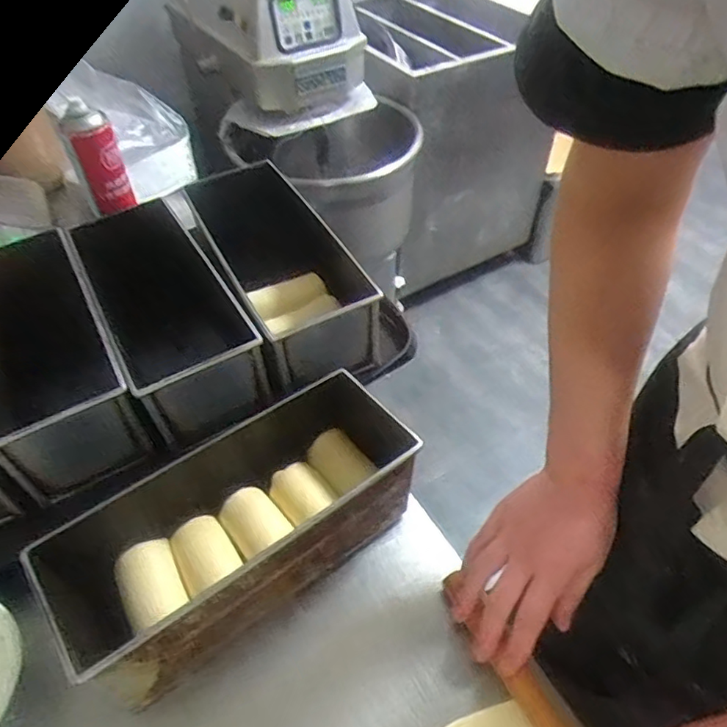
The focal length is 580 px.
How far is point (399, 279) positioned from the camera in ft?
6.63

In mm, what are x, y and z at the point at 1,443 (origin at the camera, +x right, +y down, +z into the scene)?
(-308, 68, 496)

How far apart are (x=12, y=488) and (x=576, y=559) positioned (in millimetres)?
519

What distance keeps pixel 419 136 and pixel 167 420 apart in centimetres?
117.8

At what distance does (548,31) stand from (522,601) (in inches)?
17.53

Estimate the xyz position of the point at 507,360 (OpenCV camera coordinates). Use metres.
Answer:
(0.516, -0.009, 2.096)

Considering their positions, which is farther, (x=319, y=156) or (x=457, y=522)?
(x=457, y=522)

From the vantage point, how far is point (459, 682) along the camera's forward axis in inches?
20.98

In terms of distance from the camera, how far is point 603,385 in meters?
0.48

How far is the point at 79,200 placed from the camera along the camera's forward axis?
830 mm

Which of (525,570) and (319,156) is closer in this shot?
(525,570)

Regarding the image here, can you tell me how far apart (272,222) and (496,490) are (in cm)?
120.2

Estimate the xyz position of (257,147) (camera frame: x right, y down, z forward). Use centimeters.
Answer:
(-23.5, -47.7, 129.1)

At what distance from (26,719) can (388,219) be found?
4.144 ft

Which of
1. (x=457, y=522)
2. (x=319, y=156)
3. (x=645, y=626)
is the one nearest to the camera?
(x=645, y=626)

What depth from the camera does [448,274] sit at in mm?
2247

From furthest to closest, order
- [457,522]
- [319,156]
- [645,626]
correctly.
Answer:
[457,522], [319,156], [645,626]

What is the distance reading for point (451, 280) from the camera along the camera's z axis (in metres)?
2.27

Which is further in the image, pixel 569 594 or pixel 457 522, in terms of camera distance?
pixel 457 522

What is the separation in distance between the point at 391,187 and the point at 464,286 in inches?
38.68

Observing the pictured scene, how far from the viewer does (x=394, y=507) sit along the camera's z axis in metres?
0.61

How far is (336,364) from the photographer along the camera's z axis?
2.153 ft

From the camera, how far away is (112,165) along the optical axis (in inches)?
31.50
